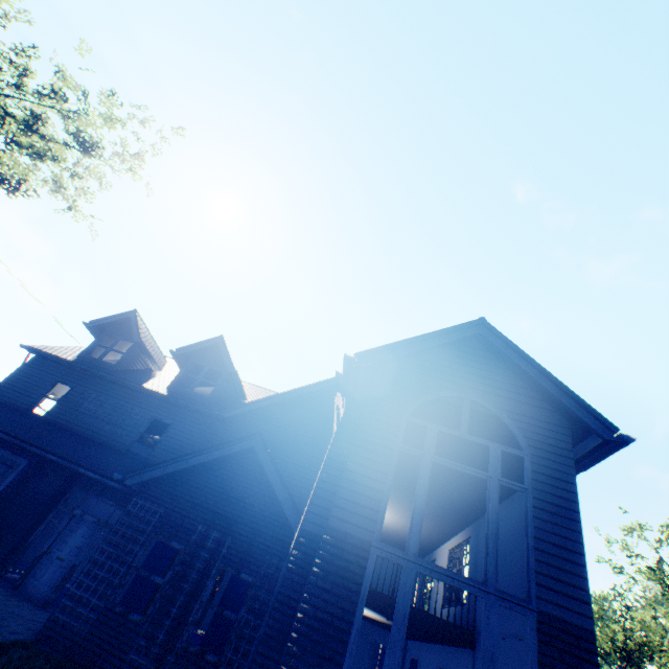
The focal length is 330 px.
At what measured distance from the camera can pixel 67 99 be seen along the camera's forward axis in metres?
15.6

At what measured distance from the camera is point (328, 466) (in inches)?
293

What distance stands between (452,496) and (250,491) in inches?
256

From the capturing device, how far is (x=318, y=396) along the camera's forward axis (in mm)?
14328

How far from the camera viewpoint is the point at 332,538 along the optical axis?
18.2 feet

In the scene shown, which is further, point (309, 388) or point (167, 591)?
point (309, 388)

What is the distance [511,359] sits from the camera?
7438 millimetres

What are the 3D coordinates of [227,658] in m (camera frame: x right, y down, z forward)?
(-2.30, 6.95, 7.18)

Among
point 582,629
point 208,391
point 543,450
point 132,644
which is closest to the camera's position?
point 582,629

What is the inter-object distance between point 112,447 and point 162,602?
683 centimetres

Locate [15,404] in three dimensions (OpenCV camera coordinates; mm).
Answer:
(-13202, 2874, 13828)

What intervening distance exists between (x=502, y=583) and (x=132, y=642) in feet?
29.2

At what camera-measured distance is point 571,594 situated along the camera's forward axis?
5121 millimetres

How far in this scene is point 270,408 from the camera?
13922mm

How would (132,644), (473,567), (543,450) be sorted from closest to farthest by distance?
1. (543,450)
2. (132,644)
3. (473,567)

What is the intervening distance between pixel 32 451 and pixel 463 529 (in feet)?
51.1

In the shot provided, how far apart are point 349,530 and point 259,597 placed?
420 centimetres

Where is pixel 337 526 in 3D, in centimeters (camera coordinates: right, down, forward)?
(4, 325, 567)

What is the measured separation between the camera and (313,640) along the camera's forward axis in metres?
4.73

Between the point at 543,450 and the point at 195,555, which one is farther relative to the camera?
the point at 195,555

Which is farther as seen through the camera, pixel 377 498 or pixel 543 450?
pixel 543 450

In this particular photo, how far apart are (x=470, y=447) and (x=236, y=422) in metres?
8.94

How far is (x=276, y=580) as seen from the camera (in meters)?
8.10
